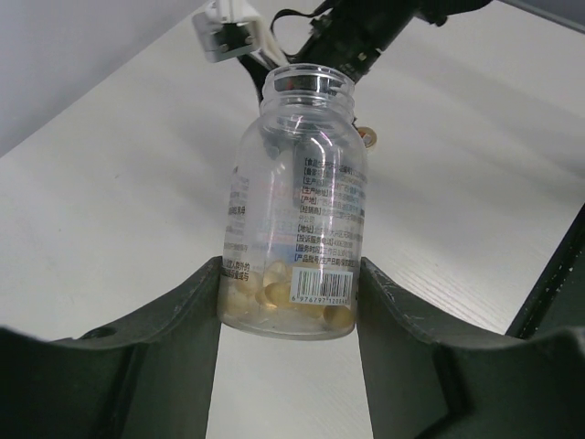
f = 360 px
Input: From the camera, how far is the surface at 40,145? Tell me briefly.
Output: That's 55.0 cm.
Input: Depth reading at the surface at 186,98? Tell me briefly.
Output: I'd estimate 57.0 cm.
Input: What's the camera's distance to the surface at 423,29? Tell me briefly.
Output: Around 59.9 cm.
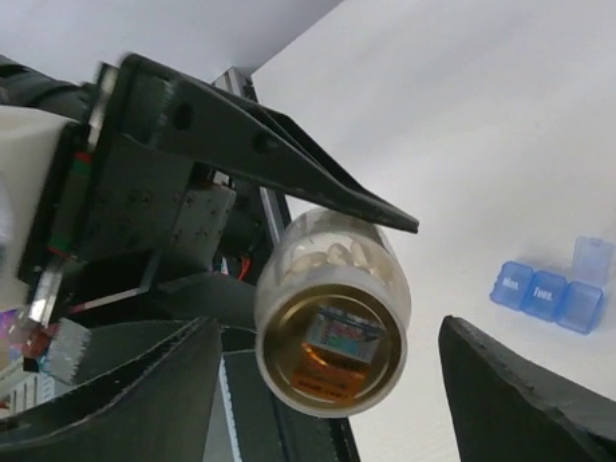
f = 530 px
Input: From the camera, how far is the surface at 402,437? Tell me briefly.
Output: That's 47.5 cm.
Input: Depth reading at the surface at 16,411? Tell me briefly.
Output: I'd estimate 86.8 cm.
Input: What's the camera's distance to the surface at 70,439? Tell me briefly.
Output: Around 6.6 cm.
